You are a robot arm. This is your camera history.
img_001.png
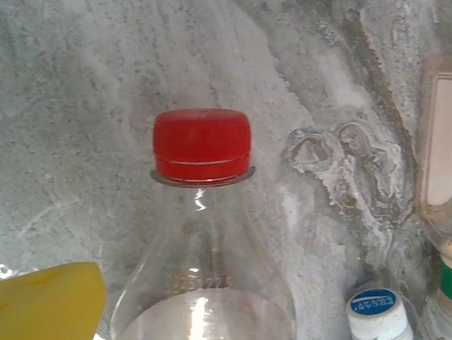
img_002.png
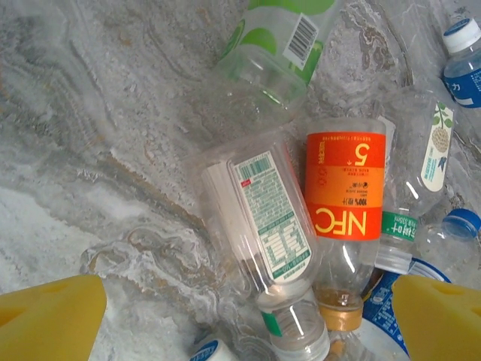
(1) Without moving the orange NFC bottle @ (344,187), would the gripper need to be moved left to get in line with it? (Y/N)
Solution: N.
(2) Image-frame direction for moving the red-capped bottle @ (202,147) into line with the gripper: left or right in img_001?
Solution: Right.
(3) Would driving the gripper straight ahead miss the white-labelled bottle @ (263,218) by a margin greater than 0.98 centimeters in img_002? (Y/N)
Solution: Y.
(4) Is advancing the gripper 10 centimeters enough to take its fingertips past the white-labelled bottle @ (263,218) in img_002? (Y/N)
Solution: Y.
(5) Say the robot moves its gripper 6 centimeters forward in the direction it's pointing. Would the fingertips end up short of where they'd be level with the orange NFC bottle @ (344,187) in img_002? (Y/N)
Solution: Y.
